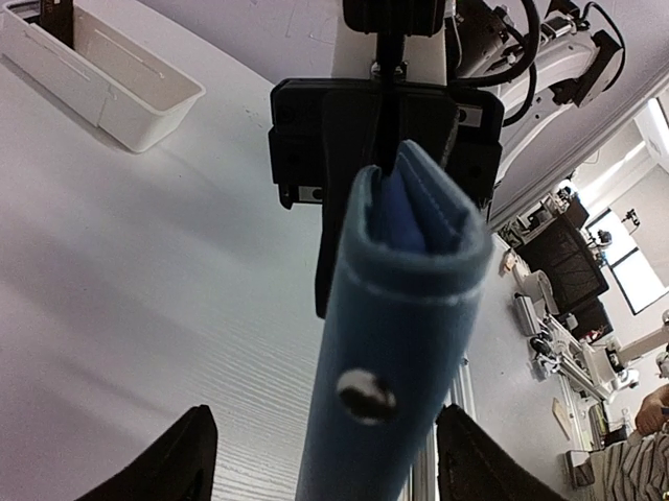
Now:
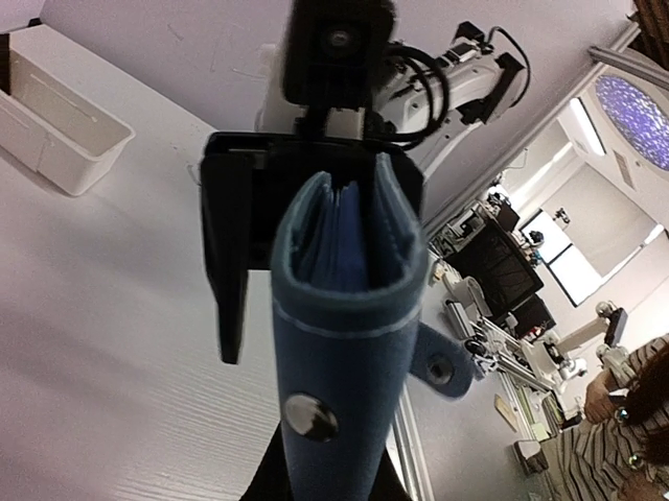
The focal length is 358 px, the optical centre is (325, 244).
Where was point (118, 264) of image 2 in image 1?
[180, 226]
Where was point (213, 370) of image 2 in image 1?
[273, 346]
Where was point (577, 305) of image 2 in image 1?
[636, 313]
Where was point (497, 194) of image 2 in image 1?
[567, 188]
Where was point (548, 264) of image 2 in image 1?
[611, 267]
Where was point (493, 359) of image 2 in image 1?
[556, 360]
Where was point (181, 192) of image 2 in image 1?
[252, 156]
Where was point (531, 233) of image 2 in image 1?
[599, 232]
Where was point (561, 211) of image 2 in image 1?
[632, 212]
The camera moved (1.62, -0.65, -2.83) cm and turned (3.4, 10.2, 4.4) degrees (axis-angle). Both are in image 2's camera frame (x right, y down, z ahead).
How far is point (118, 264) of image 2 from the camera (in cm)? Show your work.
Match in image 1: (180, 226)
Lens distortion: too large to triangulate
Depth by eye: about 31.0 cm
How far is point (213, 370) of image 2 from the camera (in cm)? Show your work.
Match in image 1: (273, 346)
Lens distortion: too large to triangulate
Depth by eye: about 31.1 cm
